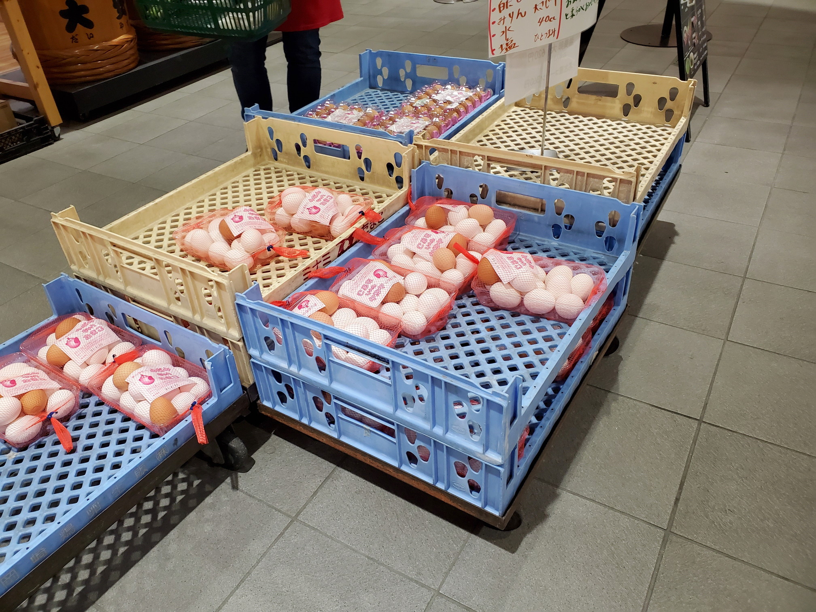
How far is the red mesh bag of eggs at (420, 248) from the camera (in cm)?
183.4
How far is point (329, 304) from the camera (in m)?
1.66
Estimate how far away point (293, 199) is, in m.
2.03
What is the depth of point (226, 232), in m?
1.91
